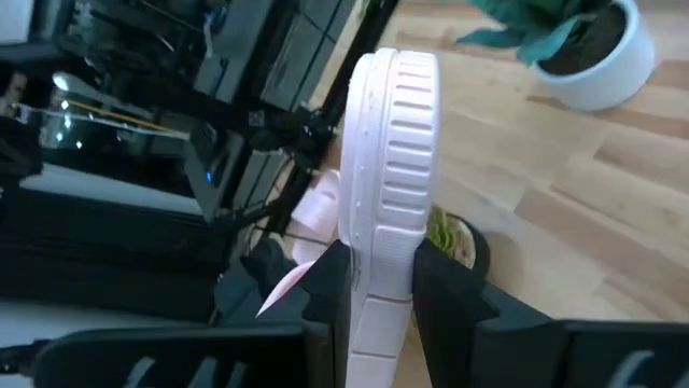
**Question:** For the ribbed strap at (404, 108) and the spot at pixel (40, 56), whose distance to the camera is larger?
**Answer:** the spot at pixel (40, 56)

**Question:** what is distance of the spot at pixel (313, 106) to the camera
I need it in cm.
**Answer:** 93.2 cm

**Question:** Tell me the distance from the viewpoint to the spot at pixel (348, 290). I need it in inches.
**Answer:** 3.4 in

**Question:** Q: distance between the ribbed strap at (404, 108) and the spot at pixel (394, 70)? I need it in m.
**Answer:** 0.013 m

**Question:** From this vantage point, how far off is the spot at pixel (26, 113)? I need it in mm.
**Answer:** 371 mm

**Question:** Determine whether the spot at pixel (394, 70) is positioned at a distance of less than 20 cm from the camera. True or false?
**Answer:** true

